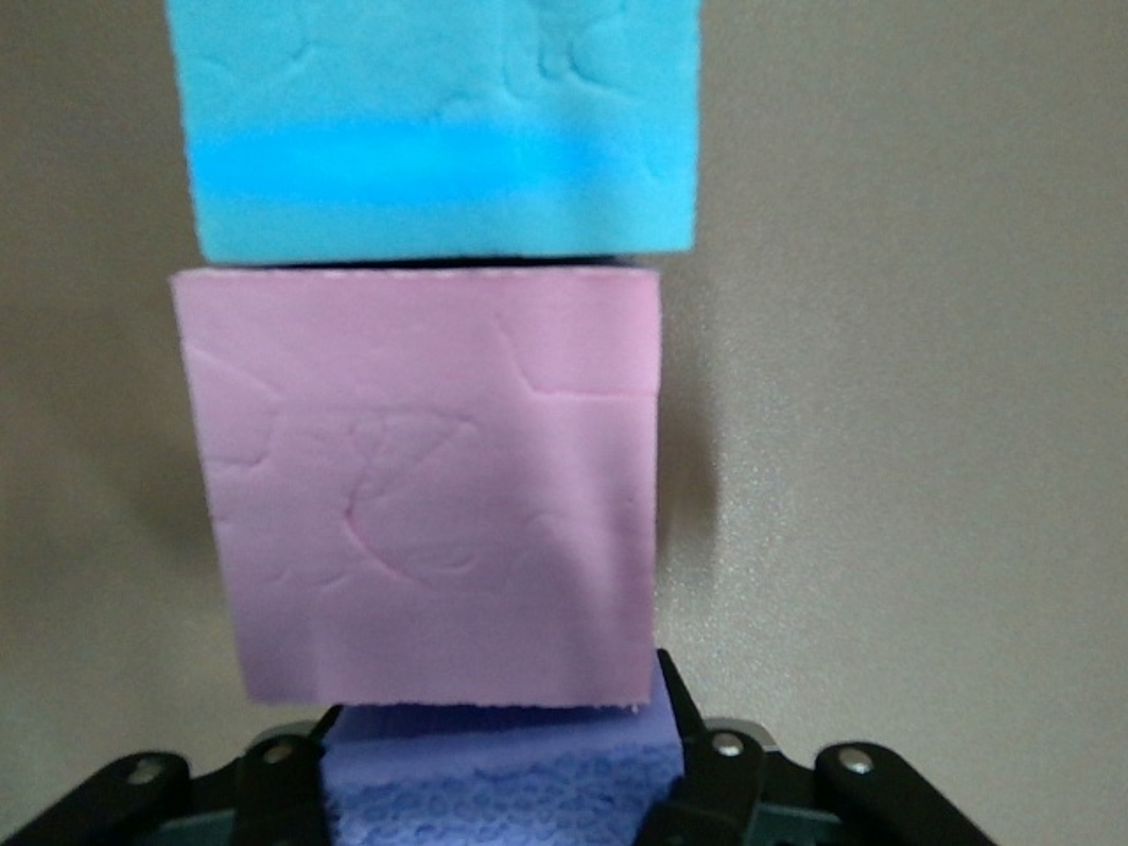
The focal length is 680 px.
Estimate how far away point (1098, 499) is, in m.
0.157
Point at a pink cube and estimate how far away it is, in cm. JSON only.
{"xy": [423, 485], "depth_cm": 9.2}
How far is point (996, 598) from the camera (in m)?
0.163
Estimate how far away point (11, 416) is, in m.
0.144
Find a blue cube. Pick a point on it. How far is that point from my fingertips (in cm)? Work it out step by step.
Where the fingertips would meet: pixel (523, 674), depth: about 16.4 cm
Blue cube: pixel (441, 126), depth: about 7.9 cm
Forward = object depth - fingertip depth = 7.9 - 16.4 = -8.5 cm
Right of the fingertips: about -0.4 cm
Down from the fingertips: about -9.5 cm
Total distance = sqrt(forward^2 + right^2 + down^2) = sqrt((-8.5)^2 + (-0.4)^2 + (-9.5)^2) = 12.8 cm
